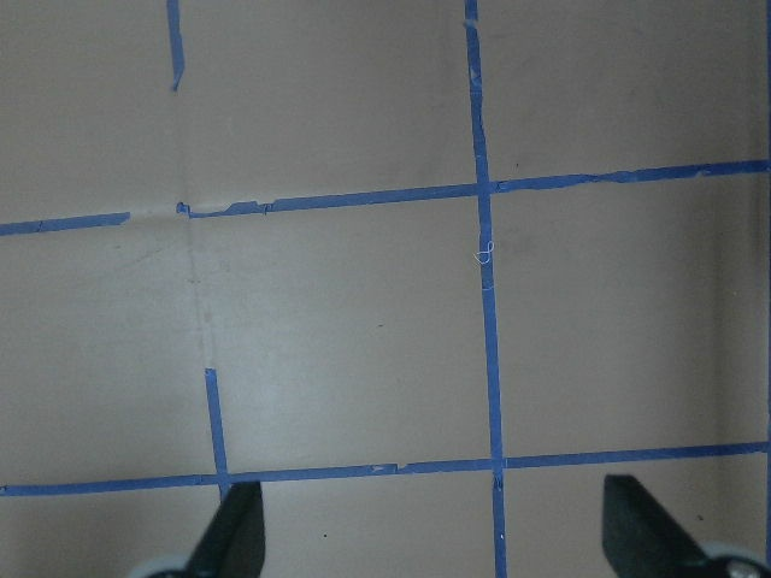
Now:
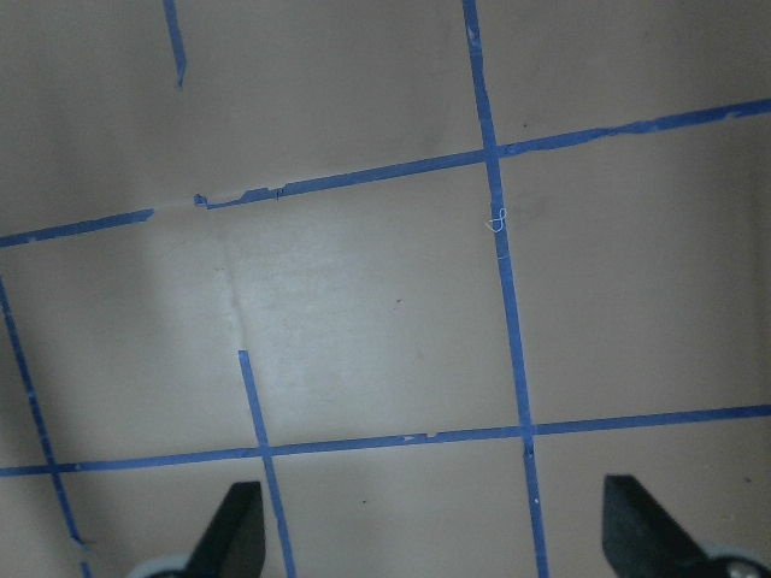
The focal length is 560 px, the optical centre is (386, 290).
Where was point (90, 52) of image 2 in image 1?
[80, 45]
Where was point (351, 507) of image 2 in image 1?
[310, 542]
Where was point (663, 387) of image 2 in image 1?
[629, 425]
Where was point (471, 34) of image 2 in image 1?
[473, 73]
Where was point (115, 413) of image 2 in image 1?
[56, 431]
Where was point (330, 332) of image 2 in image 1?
[307, 355]
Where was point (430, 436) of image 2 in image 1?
[400, 467]
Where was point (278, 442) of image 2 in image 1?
[239, 469]
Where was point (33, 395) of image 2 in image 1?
out of view
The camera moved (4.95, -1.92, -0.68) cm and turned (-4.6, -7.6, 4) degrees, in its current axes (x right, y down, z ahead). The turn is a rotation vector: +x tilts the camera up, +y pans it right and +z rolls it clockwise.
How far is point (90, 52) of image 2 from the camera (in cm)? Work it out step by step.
Same point in image 1: (80, 45)
Lens distortion: small
Without the rotation = (80, 45) rotated by (4.6, 7.6, -4) degrees = (144, 26)
Parallax in x = 144 - 90 = 54 px
Pixels from centre = 144 - 386 = -242 px
Depth = (focal length × move right - pixels from centre × move ahead) / parallax = (560 × 4.95 - (-242) × (-0.68)) / 54 = (2772 - 164.56) / 54 = 2607.44 / 54 = 48.3 cm
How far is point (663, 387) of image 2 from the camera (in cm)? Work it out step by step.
Same point in image 1: (629, 425)
Lens distortion: small
Without the rotation = (629, 425) rotated by (4.6, 7.6, -4) degrees = (727, 365)
Parallax in x = 727 - 663 = 64 px
Pixels from centre = 727 - 386 = 341 px
Depth = (focal length × move right - pixels from centre × move ahead) / parallax = (560 × 4.95 - 341 × (-0.68)) / 64 = (2772 - (-231.88)) / 64 = 3003.88 / 64 = 46.9 cm
